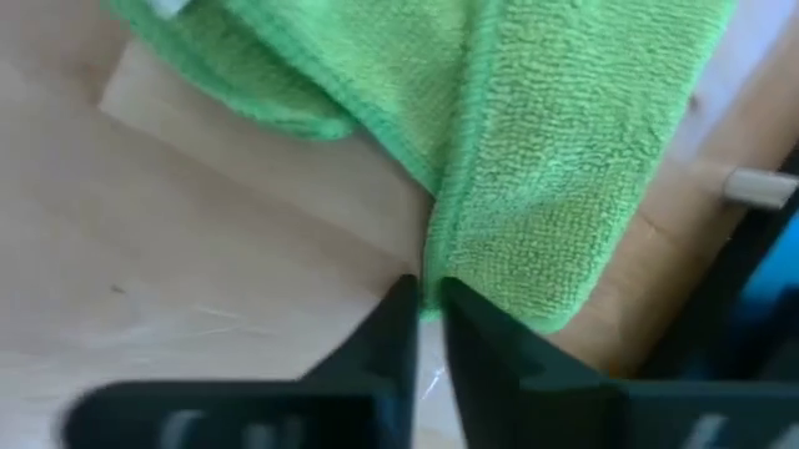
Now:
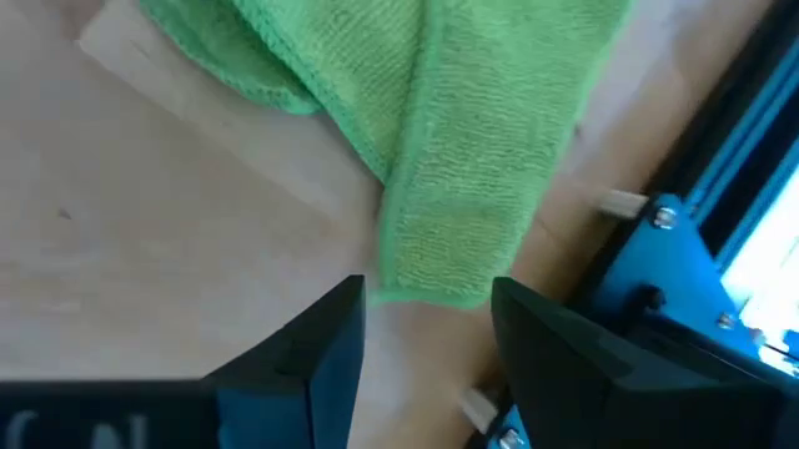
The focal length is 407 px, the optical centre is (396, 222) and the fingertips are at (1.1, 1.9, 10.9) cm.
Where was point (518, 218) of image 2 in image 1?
[601, 224]
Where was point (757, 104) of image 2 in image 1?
out of view
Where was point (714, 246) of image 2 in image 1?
out of view
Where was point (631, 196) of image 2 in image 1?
[770, 177]
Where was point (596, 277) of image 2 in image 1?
[735, 280]
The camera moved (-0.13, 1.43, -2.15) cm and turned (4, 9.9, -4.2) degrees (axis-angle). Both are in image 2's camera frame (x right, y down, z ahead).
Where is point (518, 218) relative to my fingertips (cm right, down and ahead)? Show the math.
In image 1: (601, 224)
Lens distortion: small
With the camera's turn undone = (601, 224) rotated by (-4, -9.9, 4.2) degrees = (518, 263)
Parallax in y = 263 - 218 = 45 px
Pixels from centre = 263 - 222 = 41 px
Depth = (focal length × move down - pixels from centre × move ahead) / parallax = (407 × 1.43 - 41 × (-2.15)) / 45 = (582.01 - (-88.15)) / 45 = 670.16 / 45 = 14.9 cm
Right of the camera = (x - centre x) × depth / focal length = (518 - 396) × 14.9 / 407 = 4.5 cm
Down from the camera = (y - centre y) × depth / focal length = (218 - 222) × 14.9 / 407 = -0.1 cm
From the fingertips = (right, down, depth) - fingertips = (4.5, -0.1, 14.9) - (1.1, 1.9, 10.9) = (3.4, -2.0, 4.0) cm
Would the fingertips close on that exact spot? no
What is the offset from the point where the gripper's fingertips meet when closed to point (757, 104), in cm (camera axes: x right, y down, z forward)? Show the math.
In image 1: out of view, so can't triangulate
Depth by eye ≈ 17.8 cm
Right of the camera ≈ 16.0 cm
Down from the camera ≈ -5.3 cm
From the fingertips = (right, down, depth) - fingertips = (16.0, -5.3, 17.8) - (1.1, 1.9, 10.9) = (14.9, -7.2, 6.9) cm
Would the fingertips close on that exact spot? no
